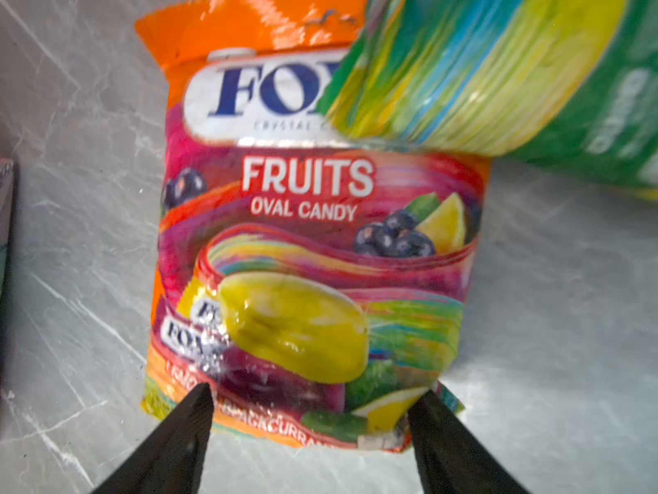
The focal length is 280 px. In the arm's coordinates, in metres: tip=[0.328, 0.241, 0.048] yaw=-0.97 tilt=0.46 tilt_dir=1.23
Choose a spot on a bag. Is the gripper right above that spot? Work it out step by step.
Bag: at (319, 237)
Going straight down, the gripper lands at: (333, 350)
Error right in the picture ≈ 0.003 m
Error up in the picture ≈ 0.052 m
Picture right, in the arm's axes = (cos(yaw), sin(yaw)) = (cos(-0.97), sin(-0.97)) = (0.565, -0.825)
Picture up, in the arm's axes = (-sin(yaw), cos(yaw)) = (0.825, 0.565)
Move = error right × picture right + error up × picture up = 0.003 × (0.565, -0.825) + 0.052 × (0.825, 0.565) = (0.045, 0.027) m
Target = tip + move = (0.328, 0.241) + (0.045, 0.027) = (0.373, 0.268) m
Length of the move = √(0.045² + 0.027²) = 0.052 m
Lined up (within 0.02 m)? 0.052 ≥ 0.02, so no
